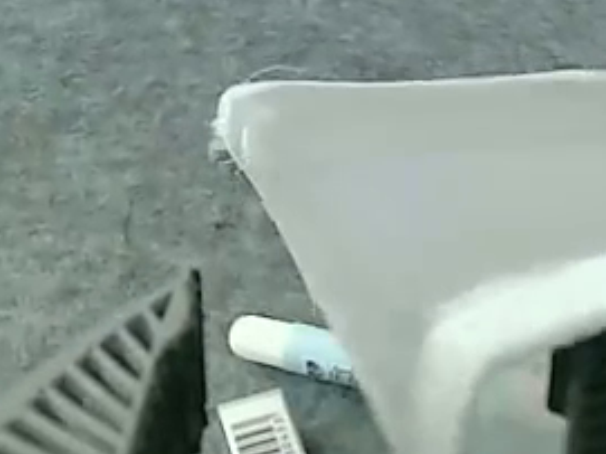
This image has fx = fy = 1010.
(1) the small white stick at (289, 352) or point (81, 25) nearer to camera
Solution: The small white stick at (289, 352).
(2) quick q: point (70, 41) under 800 mm from the cam?
Solution: Yes.
(3) the depth at point (173, 97)? Measure in mm.
Solution: ~311 mm.
(4) Determine whether point (3, 218) is located at a distance greater than 500 mm from the camera.
Solution: No.
(5) Compute the depth of point (242, 220) in camera coordinates. Measure in mm.
Solution: ~281 mm.
(6) Between the small white stick at (289, 352) and point (81, 25), how far is it? Measure in mm.
Solution: ~149 mm.
(7) what is distance of point (278, 282) to the camera
Measure in mm.
Solution: ~266 mm.
